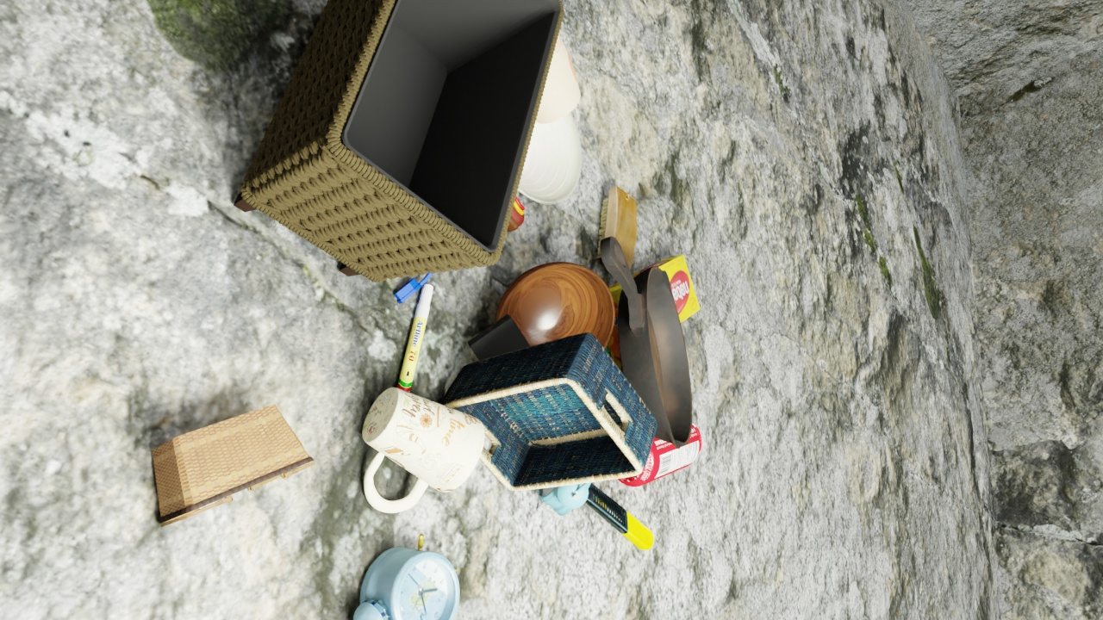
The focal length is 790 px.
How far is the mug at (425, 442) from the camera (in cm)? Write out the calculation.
Endpoints: (363, 440), (489, 440)
True span ≈ 12.3 cm
Span in the image = 489 − 363 = 126 px
Distance = focal length × true span / span in the image = 790 × 12.3 / 126 = 77.1 cm
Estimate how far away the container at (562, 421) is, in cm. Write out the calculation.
Endpoints: (443, 403), (644, 403)
True span ≈ 21.2 cm
Span in the image = 644 − 443 = 201 px
Distance = focal length × true span / span in the image = 790 × 21.2 / 201 = 83.3 cm
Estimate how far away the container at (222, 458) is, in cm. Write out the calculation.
Endpoints: (157, 519), (313, 458)
True span ≈ 13.4 cm
Span in the image = √((313 − 157)² + (519 − 458)²) = 168 px
Distance = focal length × true span / span in the image = 790 × 13.4 / 168 = 63.0 cm
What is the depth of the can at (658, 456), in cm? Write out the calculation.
Endpoints: (619, 480), (702, 444)
True span ≈ 12.1 cm
Span in the image = √((702 − 619)² + (480 − 444)²) = 90 px
Distance = focal length × true span / span in the image = 790 × 12.1 / 90 = 106.2 cm
